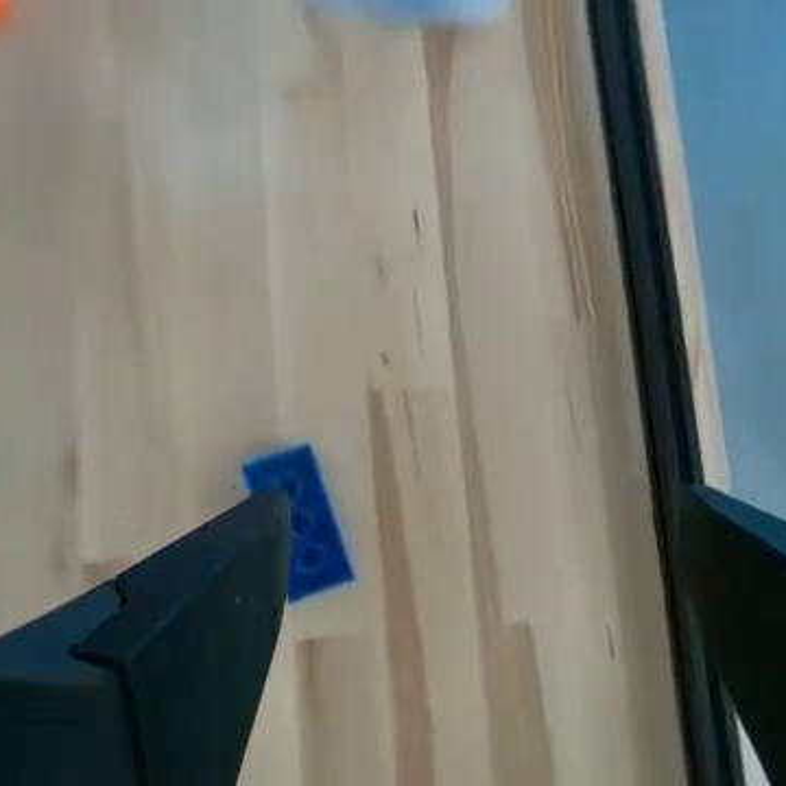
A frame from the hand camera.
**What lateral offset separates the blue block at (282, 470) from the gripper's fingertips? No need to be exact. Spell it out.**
Seventy-four millimetres left.

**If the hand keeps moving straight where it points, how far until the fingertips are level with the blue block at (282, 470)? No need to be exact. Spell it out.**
One hundred eighty-nine millimetres.

